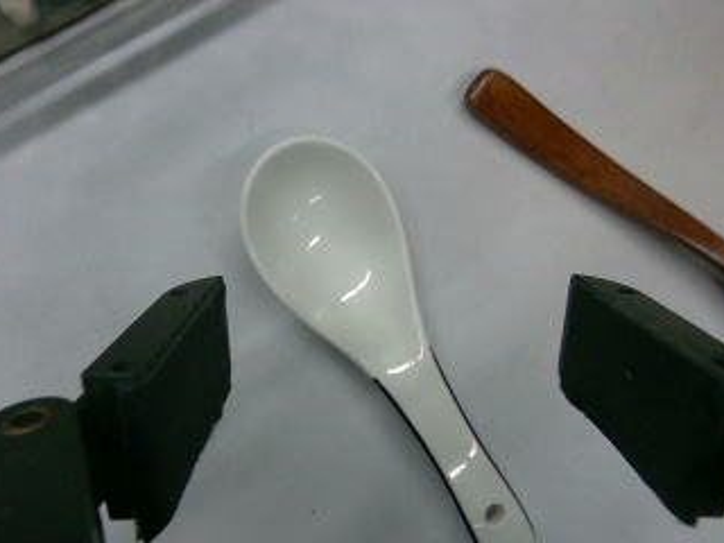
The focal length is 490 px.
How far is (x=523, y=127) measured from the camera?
156mm

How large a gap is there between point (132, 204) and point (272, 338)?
57 millimetres

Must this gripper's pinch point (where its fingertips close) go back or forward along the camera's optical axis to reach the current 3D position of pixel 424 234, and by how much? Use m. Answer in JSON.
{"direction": "forward", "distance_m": 0.040}

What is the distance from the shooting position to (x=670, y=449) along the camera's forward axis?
0.073 m

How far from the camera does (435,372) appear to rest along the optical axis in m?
0.136

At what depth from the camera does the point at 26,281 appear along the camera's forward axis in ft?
0.447

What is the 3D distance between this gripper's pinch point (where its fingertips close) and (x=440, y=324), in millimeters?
41

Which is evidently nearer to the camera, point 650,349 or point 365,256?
point 650,349

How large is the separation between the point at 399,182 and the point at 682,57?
113 mm

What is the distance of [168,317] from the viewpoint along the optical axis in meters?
0.079

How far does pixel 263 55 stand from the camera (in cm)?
15.3

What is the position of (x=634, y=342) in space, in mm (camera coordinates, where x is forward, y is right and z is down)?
(79, 44, 12)

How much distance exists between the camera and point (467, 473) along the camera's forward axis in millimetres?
133

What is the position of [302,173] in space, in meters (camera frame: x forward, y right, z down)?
(0.132, -0.016, -0.027)

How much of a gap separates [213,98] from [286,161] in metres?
0.041

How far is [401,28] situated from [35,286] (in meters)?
0.137

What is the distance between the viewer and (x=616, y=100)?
16.6 cm

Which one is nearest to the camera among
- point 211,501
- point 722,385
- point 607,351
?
point 722,385

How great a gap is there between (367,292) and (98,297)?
77 millimetres

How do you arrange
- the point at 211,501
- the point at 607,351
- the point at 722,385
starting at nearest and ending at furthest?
the point at 722,385
the point at 607,351
the point at 211,501

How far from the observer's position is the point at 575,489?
14.9 cm

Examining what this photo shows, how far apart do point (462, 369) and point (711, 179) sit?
10.9 cm

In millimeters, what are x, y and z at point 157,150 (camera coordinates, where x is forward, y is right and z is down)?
(145, -61, -36)

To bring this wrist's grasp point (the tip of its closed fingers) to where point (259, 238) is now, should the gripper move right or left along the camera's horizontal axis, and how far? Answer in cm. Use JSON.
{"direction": "left", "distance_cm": 3.7}

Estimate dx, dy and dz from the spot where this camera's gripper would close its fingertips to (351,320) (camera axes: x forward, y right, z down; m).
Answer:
(0.026, -0.012, 0.007)

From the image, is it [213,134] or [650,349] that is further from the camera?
[213,134]
